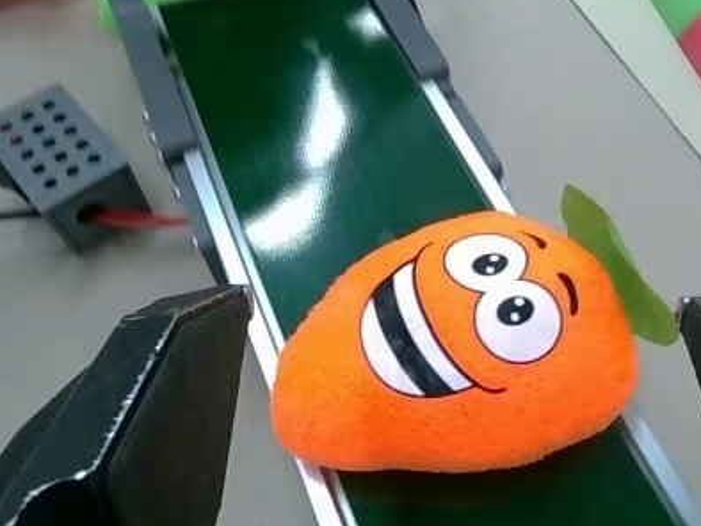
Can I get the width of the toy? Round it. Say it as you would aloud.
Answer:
Nine centimetres
